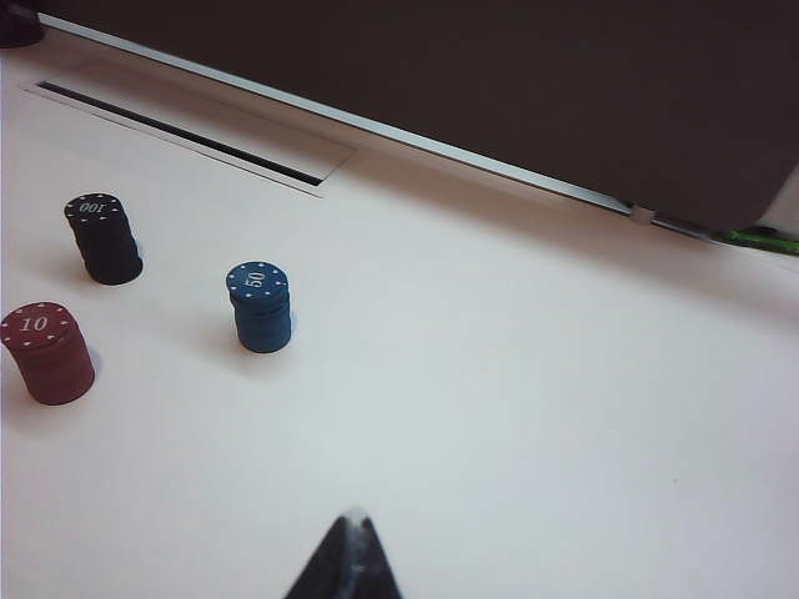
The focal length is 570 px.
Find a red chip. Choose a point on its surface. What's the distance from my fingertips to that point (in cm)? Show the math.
Where the fingertips would meet: at (353, 518), depth ≈ 9.6 cm
Red chip: at (43, 337), depth ≈ 33.8 cm
Ahead = object depth − fingertip depth = 33.8 − 9.6 = 24.2 cm
Right of the fingertips ≈ -20.7 cm
Down from the fingertips ≈ -1.4 cm
Total distance = √(ahead² + right² + down²) = √(24.2² + (-20.7)² + (-1.4)²) = 31.9 cm
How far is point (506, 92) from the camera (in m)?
0.583
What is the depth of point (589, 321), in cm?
49.3
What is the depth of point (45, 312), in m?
0.352
